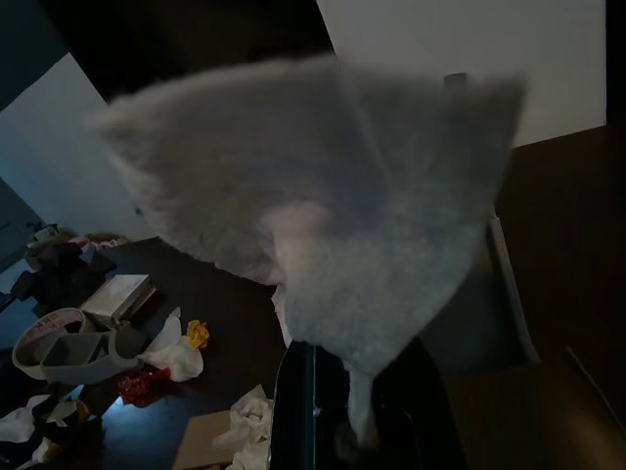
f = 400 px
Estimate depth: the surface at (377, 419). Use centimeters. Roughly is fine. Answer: ~6 centimeters
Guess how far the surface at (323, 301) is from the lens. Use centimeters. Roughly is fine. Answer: ~6 centimeters
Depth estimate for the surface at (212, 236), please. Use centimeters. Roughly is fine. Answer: ~7 centimeters
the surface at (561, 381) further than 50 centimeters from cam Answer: no
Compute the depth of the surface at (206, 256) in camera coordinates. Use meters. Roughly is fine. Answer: ~0.07 meters
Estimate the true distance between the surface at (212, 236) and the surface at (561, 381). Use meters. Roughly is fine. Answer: ~0.24 meters
